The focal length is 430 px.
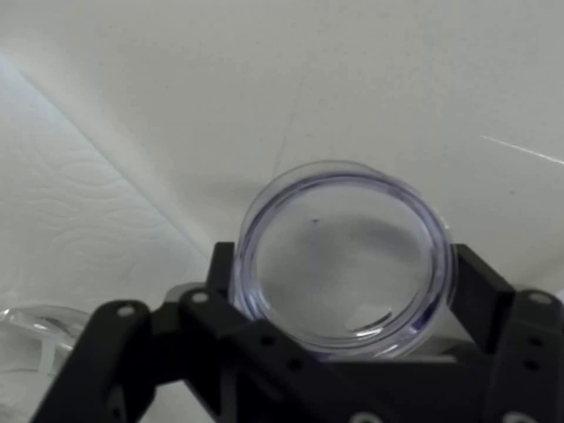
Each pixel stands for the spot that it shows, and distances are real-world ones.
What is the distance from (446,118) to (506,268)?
76 millimetres

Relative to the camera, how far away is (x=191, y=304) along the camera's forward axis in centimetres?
11.4

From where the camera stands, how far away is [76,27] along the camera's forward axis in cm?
17.8

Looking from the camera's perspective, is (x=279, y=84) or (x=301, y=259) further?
(x=301, y=259)

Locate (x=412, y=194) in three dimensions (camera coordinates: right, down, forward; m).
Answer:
(0.049, -0.006, 0.167)

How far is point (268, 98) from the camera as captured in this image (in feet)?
0.603

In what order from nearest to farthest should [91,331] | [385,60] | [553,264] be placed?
1. [91,331]
2. [385,60]
3. [553,264]

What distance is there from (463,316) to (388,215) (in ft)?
0.188

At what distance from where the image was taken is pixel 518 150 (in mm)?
187

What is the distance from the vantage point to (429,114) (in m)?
0.184

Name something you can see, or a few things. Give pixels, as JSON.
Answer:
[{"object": "clear round disc", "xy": [342, 264]}]

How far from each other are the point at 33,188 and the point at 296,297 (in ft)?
0.436

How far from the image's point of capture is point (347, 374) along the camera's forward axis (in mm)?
90

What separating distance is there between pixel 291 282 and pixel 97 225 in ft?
0.313

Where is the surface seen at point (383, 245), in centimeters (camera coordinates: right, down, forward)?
(4.6, 1.5, 19.9)

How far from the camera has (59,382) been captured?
0.084 m

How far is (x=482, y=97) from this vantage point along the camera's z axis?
0.594ft
